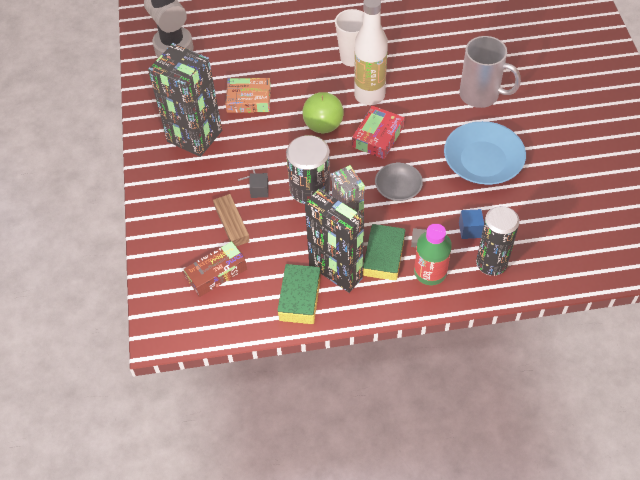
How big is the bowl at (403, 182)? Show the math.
Physical size ≈ 8.4 cm
Endpoints: (375, 182), (422, 182)
Size in the image = 422 - 375 = 47 px
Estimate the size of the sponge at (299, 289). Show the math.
Physical size ≈ 9.5 cm
Endpoints: (295, 321), (303, 266)
Size in the image = √((303 - 295)² + (321 - 266)²) = 56 px
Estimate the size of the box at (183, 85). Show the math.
Physical size ≈ 21.3 cm
Endpoints: (172, 43), (202, 154)
Size in the image = √((202 - 172)² + (154 - 43)²) = 115 px
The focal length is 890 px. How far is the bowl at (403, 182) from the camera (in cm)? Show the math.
Distance = focal length · physical size / size in the image = 890 · 8.4 / 47 = 159.1 cm
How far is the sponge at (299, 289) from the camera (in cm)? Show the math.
Distance = focal length · physical size / size in the image = 890 · 9.5 / 56 = 151.0 cm
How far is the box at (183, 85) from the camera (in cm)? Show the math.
Distance = focal length · physical size / size in the image = 890 · 21.3 / 115 = 164.8 cm
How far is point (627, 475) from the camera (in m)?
1.95
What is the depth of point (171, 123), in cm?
161.3
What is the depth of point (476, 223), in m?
1.51
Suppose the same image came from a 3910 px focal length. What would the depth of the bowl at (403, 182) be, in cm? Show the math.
Distance = focal length · physical size / size in the image = 3910 · 8.4 / 47 = 698.8 cm
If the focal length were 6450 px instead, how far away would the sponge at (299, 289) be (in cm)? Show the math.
Distance = focal length · physical size / size in the image = 6450 · 9.5 / 56 = 1094.2 cm
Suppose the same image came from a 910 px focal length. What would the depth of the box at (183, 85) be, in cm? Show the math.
Distance = focal length · physical size / size in the image = 910 · 21.3 / 115 = 168.5 cm
